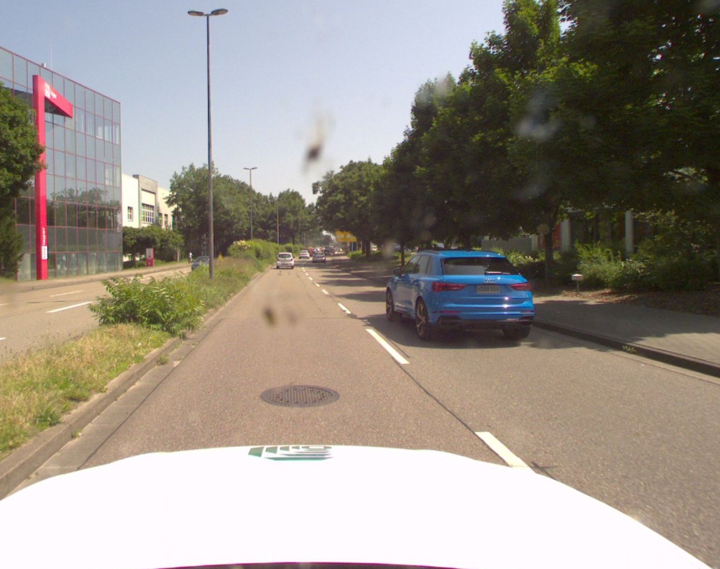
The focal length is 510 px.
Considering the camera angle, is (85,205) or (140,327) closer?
(140,327)

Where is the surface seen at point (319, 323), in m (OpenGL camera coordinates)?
(-0.98, -0.85, -11.44)

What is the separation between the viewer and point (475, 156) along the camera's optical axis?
1837cm

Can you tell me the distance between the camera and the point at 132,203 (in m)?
71.4

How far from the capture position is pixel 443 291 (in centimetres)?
824

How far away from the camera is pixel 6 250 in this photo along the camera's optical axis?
29.7 metres

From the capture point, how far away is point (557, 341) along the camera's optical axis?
954 centimetres

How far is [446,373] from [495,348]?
7.08 feet

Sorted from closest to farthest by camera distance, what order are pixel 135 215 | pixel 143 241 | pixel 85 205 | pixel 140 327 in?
pixel 140 327, pixel 85 205, pixel 143 241, pixel 135 215

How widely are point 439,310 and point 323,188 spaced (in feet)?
167

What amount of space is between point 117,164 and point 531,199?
45640 millimetres

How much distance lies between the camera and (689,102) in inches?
424

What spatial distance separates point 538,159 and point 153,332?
9.23m

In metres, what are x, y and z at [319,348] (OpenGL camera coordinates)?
(-0.72, -1.02, -8.42)

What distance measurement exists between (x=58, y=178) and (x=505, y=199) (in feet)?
128

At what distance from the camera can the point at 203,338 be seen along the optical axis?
9.26 meters

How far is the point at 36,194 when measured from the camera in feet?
118

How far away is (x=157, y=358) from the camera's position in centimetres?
704

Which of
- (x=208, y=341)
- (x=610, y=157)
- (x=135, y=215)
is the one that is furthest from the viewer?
(x=135, y=215)

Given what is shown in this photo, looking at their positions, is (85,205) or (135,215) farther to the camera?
(135,215)

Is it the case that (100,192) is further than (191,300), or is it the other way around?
(100,192)

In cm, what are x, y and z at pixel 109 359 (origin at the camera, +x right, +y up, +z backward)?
(-318, -94, -611)

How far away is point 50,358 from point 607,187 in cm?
1107
